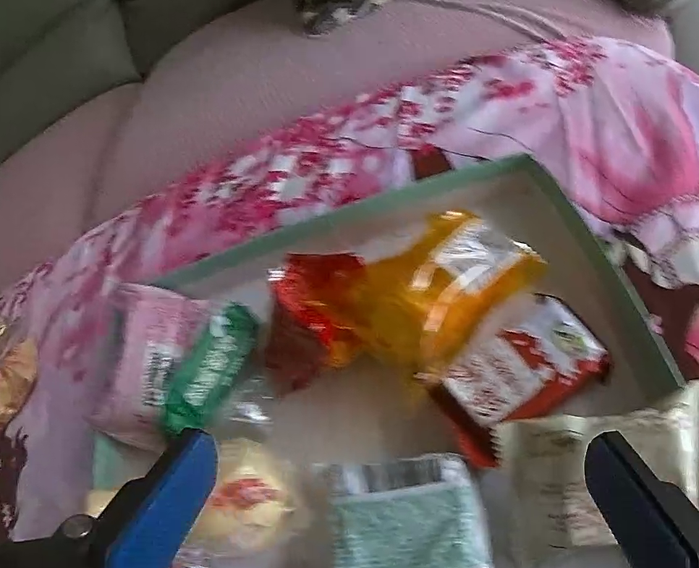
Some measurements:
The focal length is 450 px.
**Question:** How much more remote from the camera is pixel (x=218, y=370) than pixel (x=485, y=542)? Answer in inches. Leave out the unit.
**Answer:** 2.4

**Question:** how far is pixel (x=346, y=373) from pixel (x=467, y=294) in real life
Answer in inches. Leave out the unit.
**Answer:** 3.1

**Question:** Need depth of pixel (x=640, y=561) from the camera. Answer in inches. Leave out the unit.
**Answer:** 2.5

